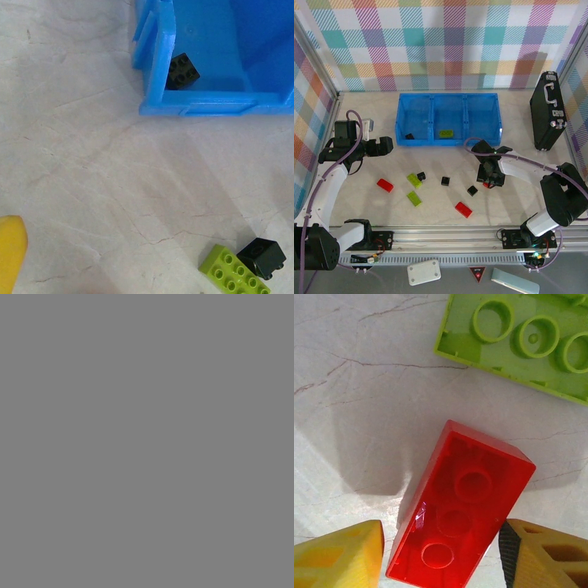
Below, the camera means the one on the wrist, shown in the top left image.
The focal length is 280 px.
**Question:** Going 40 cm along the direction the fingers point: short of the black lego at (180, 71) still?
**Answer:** Nope

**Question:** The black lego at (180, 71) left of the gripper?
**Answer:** Nope

